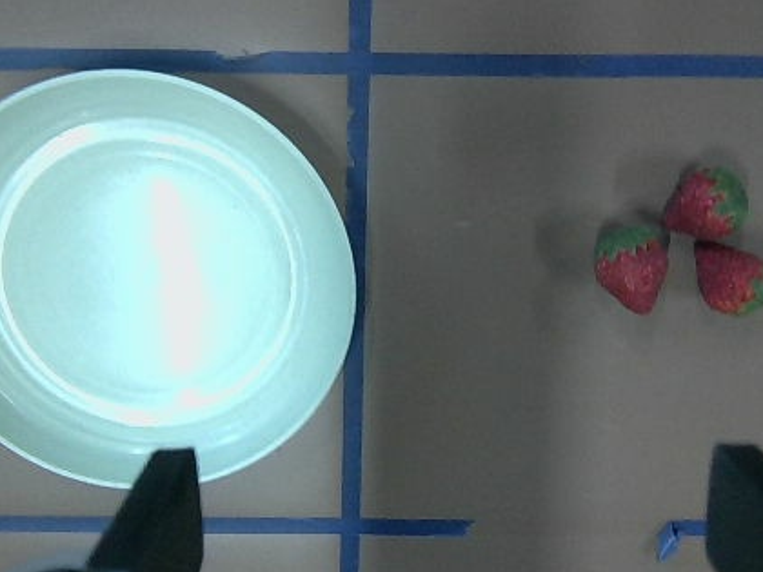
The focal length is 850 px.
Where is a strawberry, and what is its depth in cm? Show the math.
Position in the image: (627, 253)
Opposite edges: (631, 227), (631, 309)
Span in the image = 309 - 227 = 82 px
Physical span ≈ 3.7 cm
Distance = focal length × physical span / span in the image = 850 × 3.7 / 82 = 38.4 cm
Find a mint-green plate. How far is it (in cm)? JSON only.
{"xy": [131, 276], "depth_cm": 39.7}
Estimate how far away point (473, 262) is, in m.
0.404
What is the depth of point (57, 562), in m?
0.448
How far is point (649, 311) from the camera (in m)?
0.385
